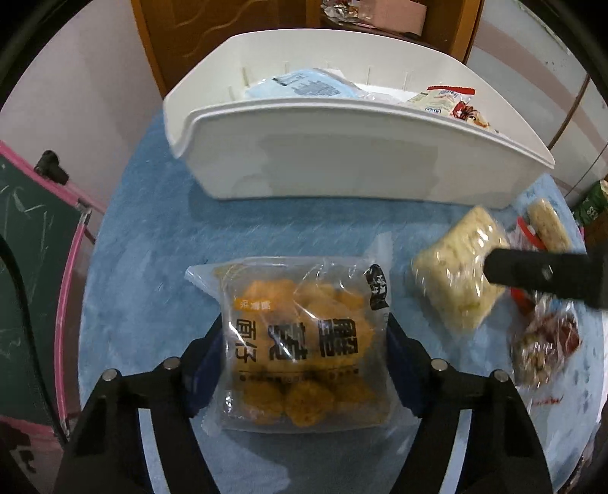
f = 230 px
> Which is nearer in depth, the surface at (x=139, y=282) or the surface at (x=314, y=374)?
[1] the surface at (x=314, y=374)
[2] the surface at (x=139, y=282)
[1] the surface at (x=314, y=374)
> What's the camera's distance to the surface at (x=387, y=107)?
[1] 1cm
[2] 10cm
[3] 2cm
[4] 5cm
[2] 10cm
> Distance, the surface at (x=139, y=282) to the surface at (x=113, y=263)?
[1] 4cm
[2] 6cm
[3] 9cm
[1] 4cm
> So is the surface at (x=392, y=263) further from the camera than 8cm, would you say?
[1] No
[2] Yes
[2] Yes
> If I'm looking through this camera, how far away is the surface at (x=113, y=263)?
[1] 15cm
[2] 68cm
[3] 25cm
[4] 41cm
[1] 15cm
